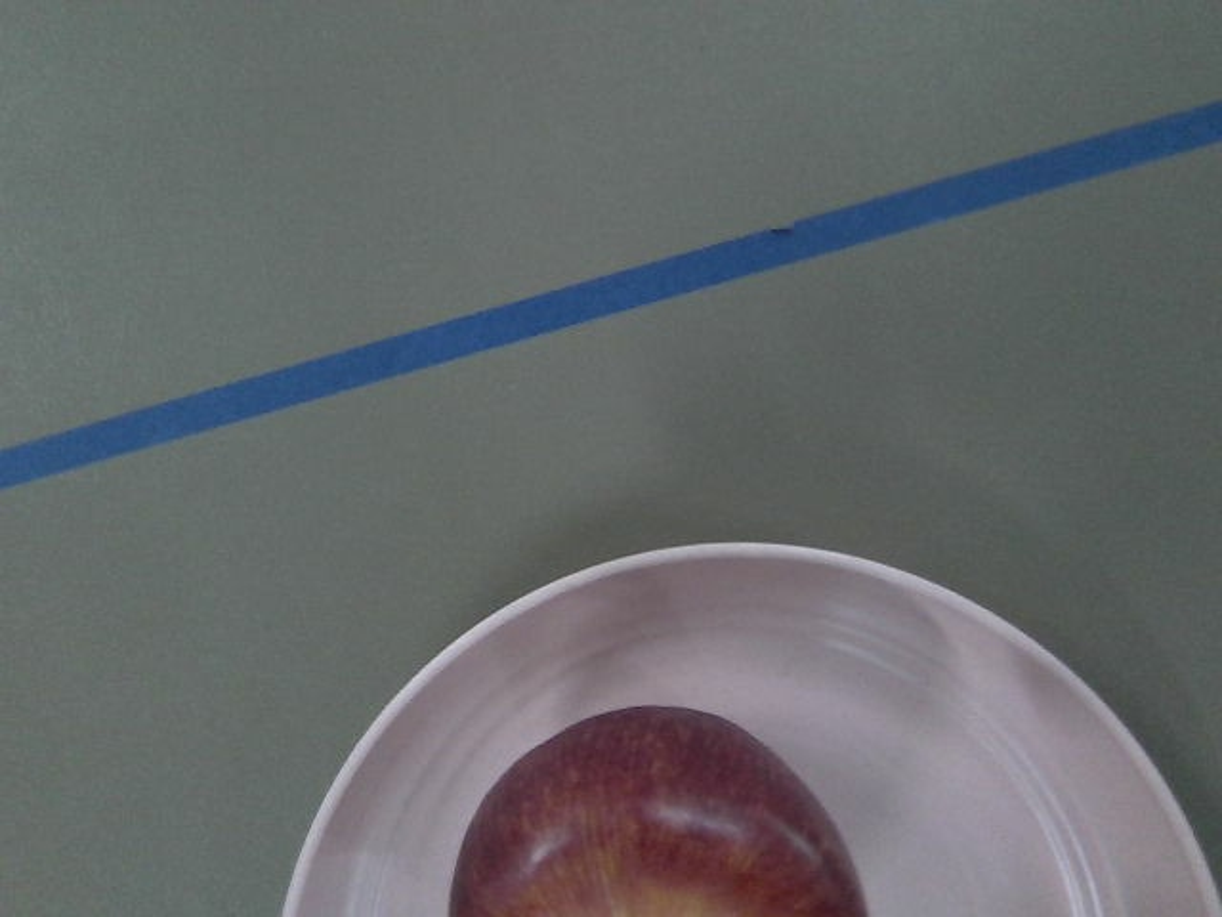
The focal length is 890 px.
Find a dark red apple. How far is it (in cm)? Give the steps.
Position in the image: (652, 810)
Edge pixels: (478, 811), (823, 811)
Apparent size = 823 - 478 = 345 px
True size ~ 6.2 cm
Distance = focal length * true size / apparent size = 890 * 6.2 / 345 = 16.0 cm
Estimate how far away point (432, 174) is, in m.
0.226
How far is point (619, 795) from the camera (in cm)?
14.9
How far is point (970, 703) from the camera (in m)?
0.198
